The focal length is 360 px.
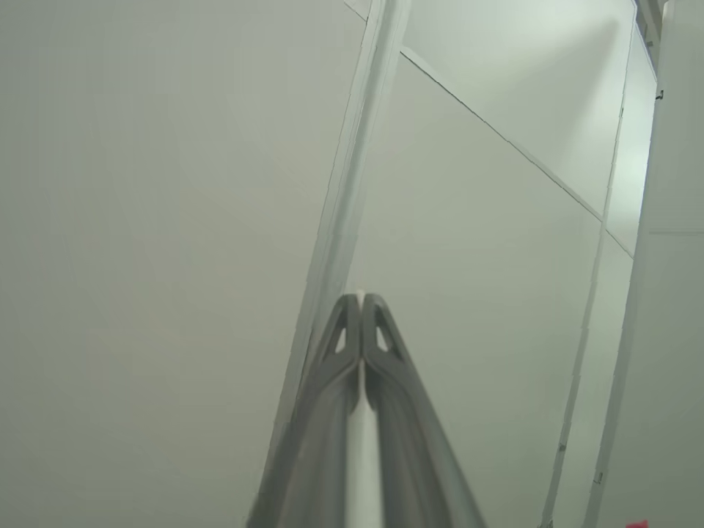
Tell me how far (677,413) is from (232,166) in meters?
1.180

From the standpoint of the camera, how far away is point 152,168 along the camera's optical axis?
38.6cm

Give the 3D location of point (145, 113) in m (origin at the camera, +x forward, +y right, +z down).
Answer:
(0.376, -0.211, -0.154)

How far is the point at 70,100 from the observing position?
338 millimetres

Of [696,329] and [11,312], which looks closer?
[11,312]

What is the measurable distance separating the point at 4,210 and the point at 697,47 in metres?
1.618

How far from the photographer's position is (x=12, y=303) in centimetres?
33.0

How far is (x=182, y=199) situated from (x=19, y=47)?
0.181 meters

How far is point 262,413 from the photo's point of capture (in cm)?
49.5

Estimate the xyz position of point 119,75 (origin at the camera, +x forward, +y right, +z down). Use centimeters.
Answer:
(35.8, -22.7, -18.4)

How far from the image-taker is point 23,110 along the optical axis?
0.319 meters

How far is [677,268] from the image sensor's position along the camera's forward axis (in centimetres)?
90.5

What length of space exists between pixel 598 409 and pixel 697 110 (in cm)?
92.8

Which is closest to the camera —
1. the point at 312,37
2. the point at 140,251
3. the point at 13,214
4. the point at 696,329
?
the point at 13,214

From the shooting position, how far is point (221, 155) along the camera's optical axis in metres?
0.425

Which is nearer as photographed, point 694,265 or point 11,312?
point 11,312

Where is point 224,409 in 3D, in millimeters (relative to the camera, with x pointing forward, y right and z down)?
(462, -166, 190)

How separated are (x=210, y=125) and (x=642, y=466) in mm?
1218

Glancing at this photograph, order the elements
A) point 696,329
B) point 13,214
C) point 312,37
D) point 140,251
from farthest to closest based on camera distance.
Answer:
point 696,329, point 312,37, point 140,251, point 13,214

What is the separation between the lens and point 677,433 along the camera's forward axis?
2.738ft

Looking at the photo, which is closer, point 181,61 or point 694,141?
point 181,61

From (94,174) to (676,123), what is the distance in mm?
1391

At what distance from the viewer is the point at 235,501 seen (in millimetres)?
484
